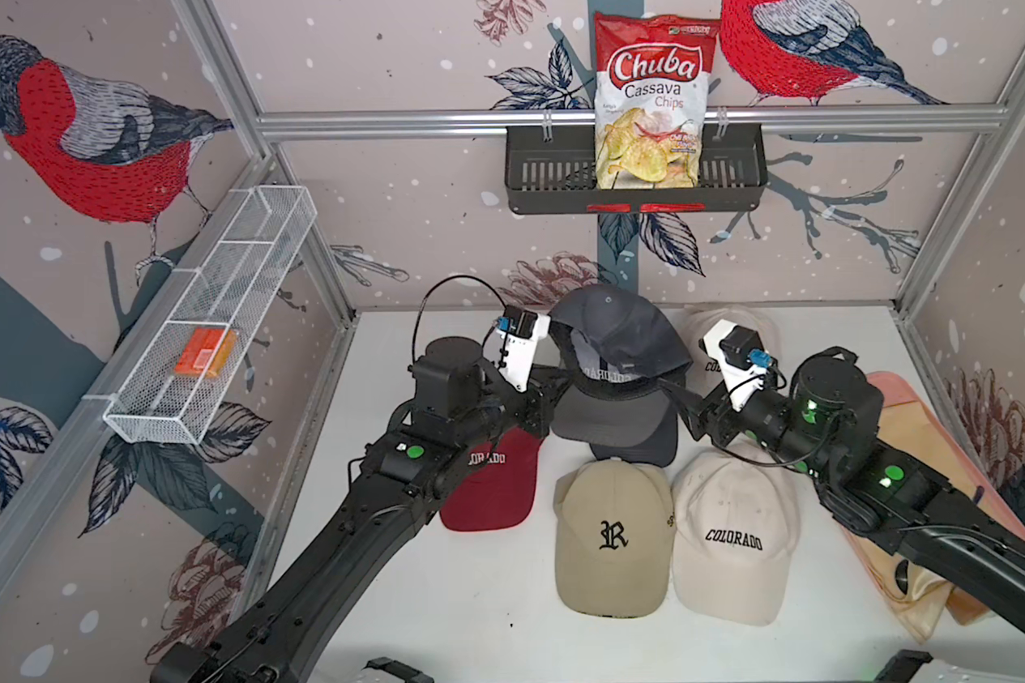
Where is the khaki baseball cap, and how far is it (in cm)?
(614, 517), 86.5 cm
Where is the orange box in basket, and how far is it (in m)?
(204, 352), 0.728 m
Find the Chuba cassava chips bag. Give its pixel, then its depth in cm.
(651, 72), 86.6 cm
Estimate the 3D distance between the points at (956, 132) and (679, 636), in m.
0.947
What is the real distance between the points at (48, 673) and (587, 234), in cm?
96.7
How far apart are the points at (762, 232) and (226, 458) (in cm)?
102.1
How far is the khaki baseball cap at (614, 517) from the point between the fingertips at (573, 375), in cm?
24.4
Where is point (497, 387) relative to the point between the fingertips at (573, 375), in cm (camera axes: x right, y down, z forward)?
-8.2, 1.1, -9.0
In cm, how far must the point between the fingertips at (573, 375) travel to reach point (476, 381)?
18.9
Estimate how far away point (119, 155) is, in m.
0.711
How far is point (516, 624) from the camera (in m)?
0.836
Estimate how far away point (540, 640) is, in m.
0.829
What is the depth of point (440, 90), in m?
0.927
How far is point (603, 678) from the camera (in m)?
0.805
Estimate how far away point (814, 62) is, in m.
0.916
